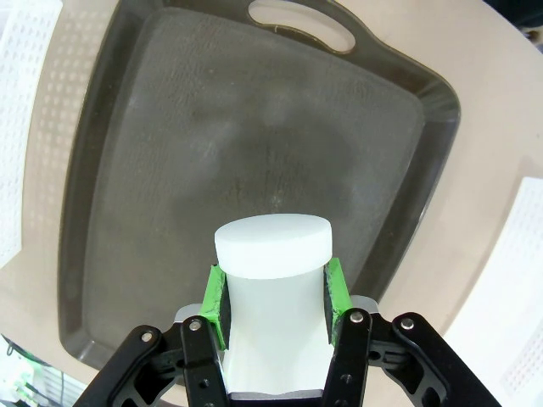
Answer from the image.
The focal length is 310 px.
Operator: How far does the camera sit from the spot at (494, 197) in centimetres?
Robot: About 25.5cm.
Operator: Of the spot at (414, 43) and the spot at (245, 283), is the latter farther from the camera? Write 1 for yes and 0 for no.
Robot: 0
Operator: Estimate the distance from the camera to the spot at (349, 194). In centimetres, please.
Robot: About 24.9cm.
